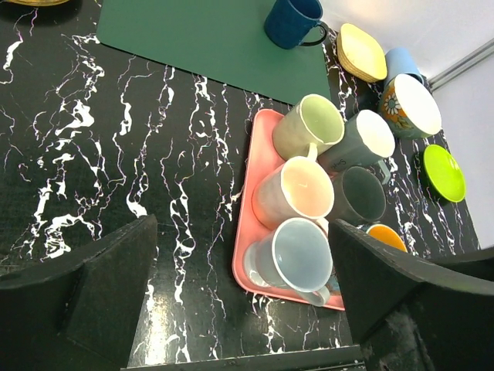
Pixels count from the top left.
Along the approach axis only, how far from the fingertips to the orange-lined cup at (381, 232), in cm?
Estimated 13.6 cm.
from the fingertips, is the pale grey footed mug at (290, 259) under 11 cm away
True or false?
False.
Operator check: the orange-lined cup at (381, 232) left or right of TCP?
Right!
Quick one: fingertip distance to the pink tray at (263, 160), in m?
0.350 m.
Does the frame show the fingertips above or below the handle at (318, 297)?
The fingertips appear above the handle at (318, 297) in the frame.
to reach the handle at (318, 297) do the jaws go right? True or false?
True.
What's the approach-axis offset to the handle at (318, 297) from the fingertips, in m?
Close to 0.052 m.
